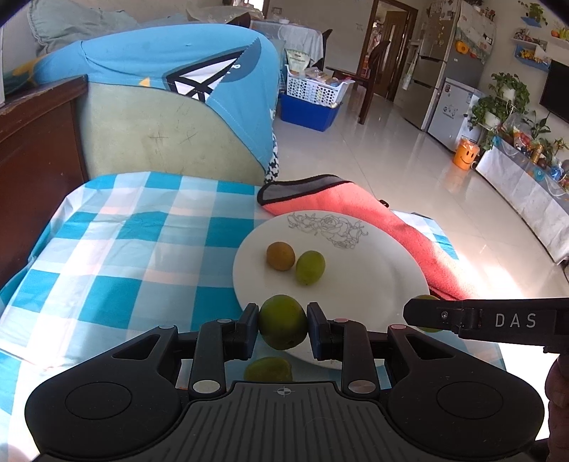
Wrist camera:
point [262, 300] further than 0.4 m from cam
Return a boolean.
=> false
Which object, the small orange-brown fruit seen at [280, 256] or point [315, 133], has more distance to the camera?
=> point [315, 133]
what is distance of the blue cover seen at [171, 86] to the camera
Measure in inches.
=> around 11.3 in
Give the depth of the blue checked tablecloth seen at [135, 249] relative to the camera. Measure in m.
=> around 0.262 m
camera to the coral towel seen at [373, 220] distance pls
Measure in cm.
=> around 33.6 cm
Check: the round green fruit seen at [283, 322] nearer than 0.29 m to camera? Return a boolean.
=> true
